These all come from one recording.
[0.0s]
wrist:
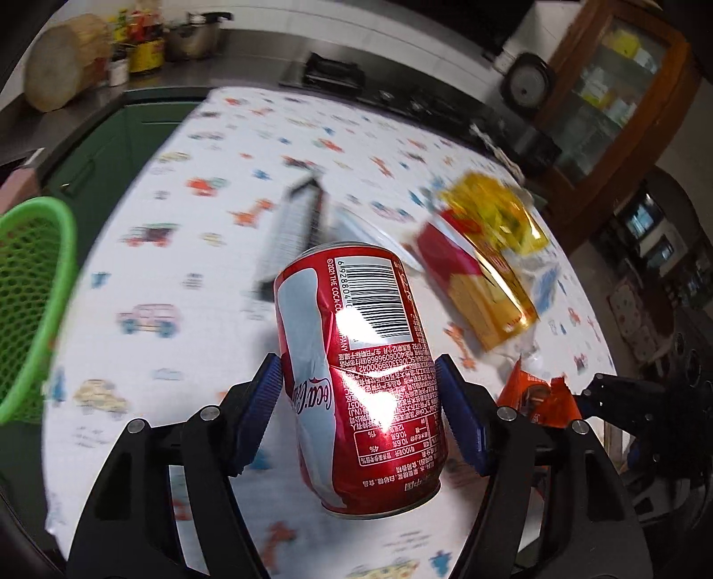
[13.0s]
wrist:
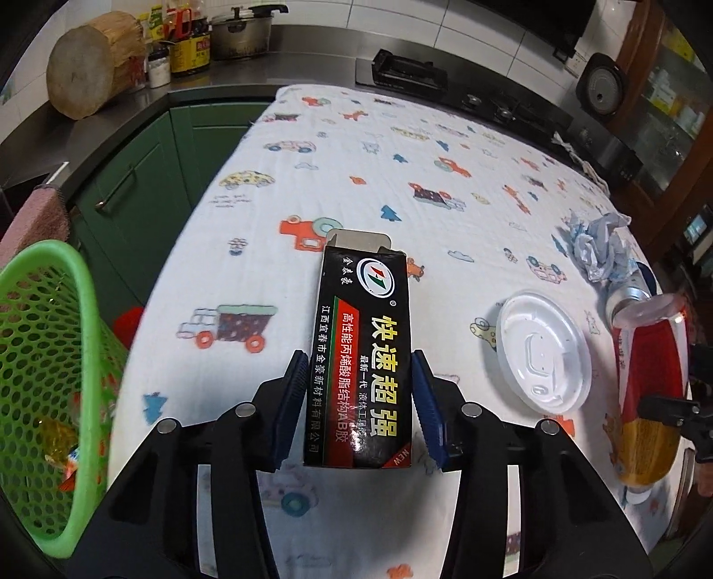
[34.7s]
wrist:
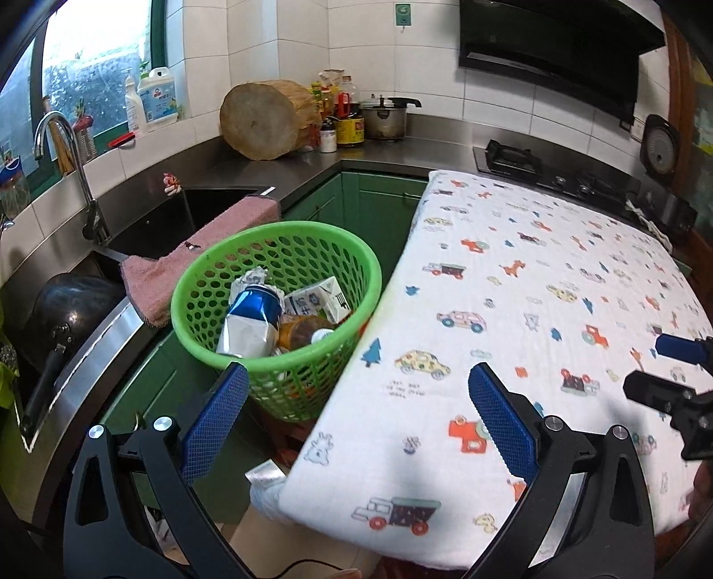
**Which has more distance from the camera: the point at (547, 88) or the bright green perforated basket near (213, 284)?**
point at (547, 88)

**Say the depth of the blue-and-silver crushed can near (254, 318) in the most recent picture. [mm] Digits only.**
323

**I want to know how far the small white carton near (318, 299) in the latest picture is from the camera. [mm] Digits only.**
405

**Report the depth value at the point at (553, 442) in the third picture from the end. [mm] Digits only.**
61

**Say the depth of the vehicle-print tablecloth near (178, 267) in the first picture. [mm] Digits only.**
192

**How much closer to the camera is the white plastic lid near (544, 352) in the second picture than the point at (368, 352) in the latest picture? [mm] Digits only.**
88

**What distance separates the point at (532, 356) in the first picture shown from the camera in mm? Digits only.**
208

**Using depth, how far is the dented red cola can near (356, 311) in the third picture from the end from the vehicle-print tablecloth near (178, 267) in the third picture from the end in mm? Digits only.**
177

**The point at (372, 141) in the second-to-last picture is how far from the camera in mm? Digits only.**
287

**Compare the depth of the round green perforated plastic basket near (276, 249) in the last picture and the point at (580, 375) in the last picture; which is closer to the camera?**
point at (580, 375) in the last picture

